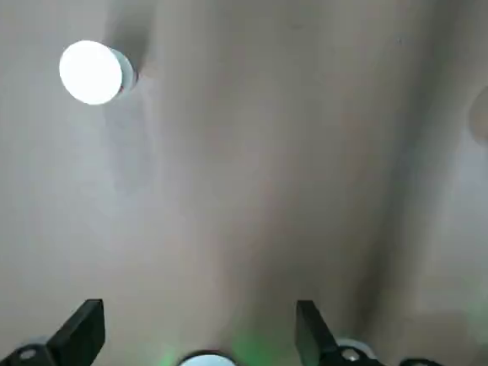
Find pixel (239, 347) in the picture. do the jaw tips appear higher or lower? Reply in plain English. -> The jaw tips are higher in the picture.
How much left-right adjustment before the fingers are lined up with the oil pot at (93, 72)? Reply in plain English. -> 120 mm to the left.
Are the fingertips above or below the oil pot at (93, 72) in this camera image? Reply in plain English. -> In the camera image, the fingertips are below the oil pot at (93, 72).
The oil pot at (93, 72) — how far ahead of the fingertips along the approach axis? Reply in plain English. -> Roughly 184 mm.
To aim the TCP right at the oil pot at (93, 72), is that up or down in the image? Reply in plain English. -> The answer is up.
